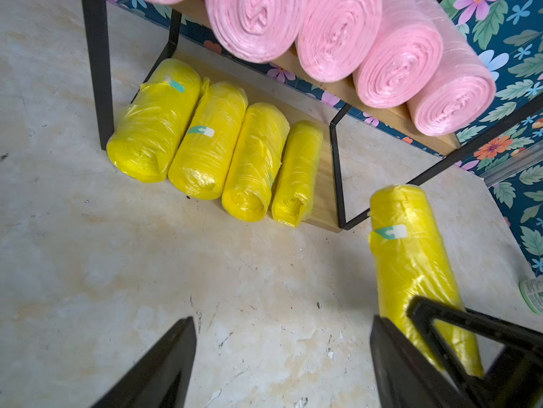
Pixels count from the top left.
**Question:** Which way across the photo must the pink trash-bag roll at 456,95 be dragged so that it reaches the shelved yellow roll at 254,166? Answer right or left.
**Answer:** left

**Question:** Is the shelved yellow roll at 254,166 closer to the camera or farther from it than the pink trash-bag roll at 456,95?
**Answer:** farther

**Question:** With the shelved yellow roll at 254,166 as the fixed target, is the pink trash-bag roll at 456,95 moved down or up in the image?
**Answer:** down

